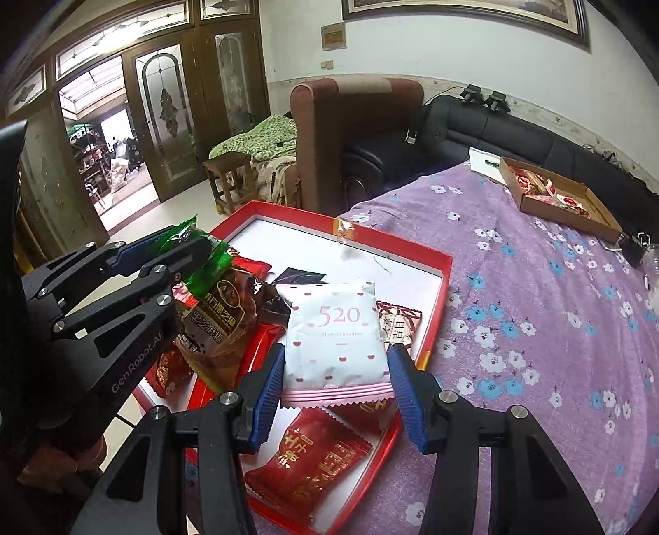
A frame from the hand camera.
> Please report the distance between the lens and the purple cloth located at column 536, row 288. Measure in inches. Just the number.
9.7
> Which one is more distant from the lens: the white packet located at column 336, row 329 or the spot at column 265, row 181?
spot at column 265, row 181
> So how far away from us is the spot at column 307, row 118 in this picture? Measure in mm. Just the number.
1032
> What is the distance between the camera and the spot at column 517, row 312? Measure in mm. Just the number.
226
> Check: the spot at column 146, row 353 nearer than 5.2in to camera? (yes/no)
yes
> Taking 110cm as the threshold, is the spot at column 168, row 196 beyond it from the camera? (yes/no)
yes
